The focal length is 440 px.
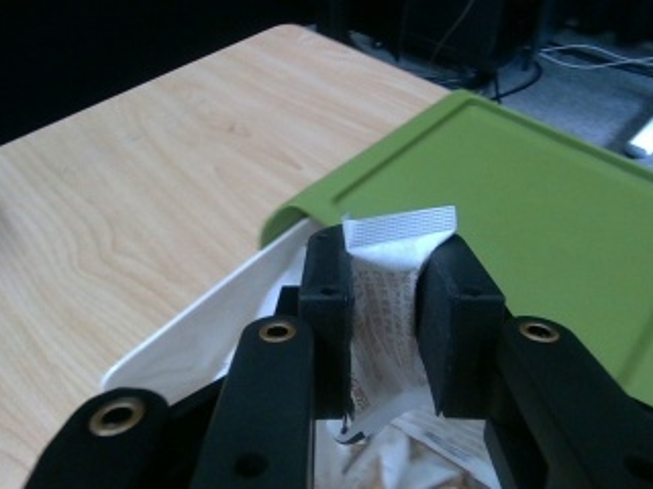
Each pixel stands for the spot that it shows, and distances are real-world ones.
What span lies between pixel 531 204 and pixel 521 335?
126mm

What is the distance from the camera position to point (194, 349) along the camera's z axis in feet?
0.574

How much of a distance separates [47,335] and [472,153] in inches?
10.90

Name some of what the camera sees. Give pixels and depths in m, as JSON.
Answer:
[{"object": "green lid", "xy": [537, 212], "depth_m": 0.178}]

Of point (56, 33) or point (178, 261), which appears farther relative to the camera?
point (56, 33)

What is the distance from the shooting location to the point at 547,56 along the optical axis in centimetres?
172.8

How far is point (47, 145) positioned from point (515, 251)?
0.424 meters

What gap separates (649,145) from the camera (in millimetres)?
1290

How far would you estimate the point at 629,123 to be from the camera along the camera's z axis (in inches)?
56.20

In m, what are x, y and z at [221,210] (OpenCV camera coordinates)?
(-0.083, -0.027, 0.354)

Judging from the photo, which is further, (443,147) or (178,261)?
(178,261)

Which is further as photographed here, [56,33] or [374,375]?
[56,33]

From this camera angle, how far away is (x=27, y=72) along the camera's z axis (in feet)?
2.652

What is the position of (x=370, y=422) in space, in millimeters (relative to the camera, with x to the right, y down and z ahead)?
(10, 41, 102)

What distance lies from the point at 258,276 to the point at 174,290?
14.8cm

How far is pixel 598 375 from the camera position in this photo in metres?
0.062

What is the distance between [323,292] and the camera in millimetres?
79

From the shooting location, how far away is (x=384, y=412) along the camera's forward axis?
10.0 cm
